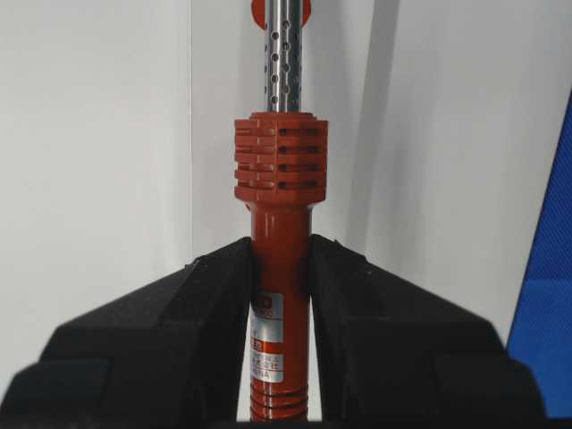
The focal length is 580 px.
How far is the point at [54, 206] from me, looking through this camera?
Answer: Roughly 22.1 centimeters.
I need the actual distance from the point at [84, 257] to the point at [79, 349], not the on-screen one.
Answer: Roughly 16.1 centimeters.
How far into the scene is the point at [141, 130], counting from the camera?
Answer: Roughly 21.1 centimeters.
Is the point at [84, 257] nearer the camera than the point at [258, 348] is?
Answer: No.
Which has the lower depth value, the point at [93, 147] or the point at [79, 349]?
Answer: The point at [79, 349].
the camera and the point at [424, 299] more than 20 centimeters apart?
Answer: No.
